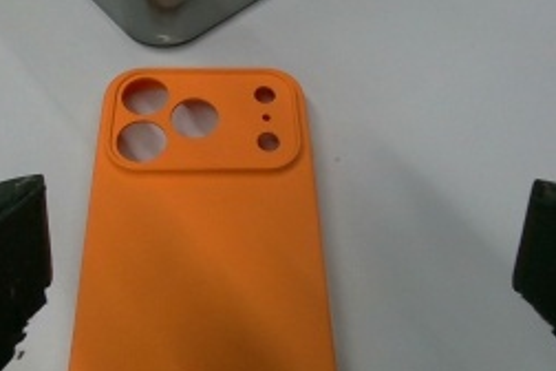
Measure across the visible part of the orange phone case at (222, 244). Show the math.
Real span ~ 7.3 cm
Endpoints: (84, 244), (321, 244)
Span in the image = 321 - 84 = 237 px
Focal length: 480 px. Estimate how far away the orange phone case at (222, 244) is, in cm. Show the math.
Depth = focal length * real span / span in the image = 480 * 7.3 / 237 = 14.8 cm
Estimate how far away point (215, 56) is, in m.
0.200
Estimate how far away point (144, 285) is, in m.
0.143
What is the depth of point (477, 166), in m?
0.179
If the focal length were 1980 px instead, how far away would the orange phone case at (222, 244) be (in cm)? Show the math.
Depth = focal length * real span / span in the image = 1980 * 7.3 / 237 = 61.0 cm
